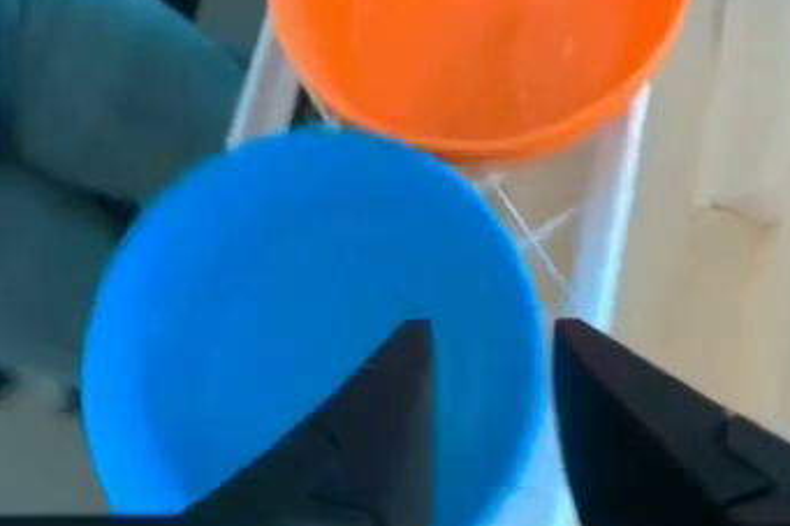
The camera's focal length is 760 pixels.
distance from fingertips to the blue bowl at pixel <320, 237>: 12 cm
